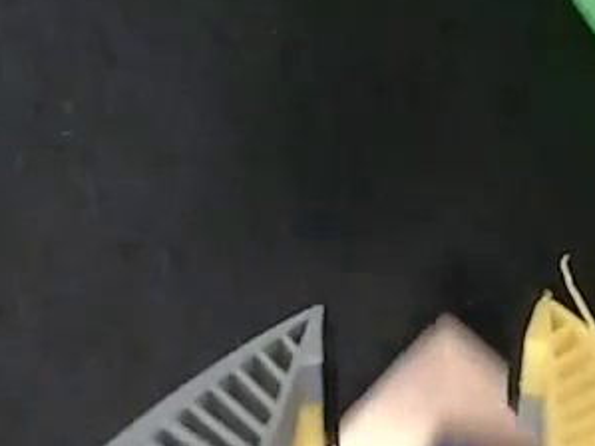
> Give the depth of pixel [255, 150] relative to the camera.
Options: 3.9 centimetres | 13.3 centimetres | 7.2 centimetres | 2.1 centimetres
13.3 centimetres
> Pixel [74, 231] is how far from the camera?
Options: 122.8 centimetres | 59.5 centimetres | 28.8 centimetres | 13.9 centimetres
13.9 centimetres
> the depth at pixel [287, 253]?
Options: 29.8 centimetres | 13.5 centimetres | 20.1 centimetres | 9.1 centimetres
13.5 centimetres
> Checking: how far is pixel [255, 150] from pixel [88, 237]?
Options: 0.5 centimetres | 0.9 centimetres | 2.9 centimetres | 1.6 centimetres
2.9 centimetres
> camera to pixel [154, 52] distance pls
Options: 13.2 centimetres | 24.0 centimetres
13.2 centimetres
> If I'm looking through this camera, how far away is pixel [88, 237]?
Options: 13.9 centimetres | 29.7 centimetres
13.9 centimetres
